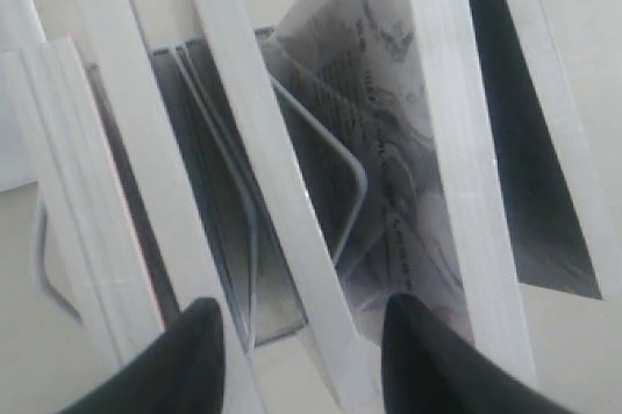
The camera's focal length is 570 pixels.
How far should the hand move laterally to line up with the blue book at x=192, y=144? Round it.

My estimate is 0.07 meters left.

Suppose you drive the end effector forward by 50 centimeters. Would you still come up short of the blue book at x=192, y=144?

No.

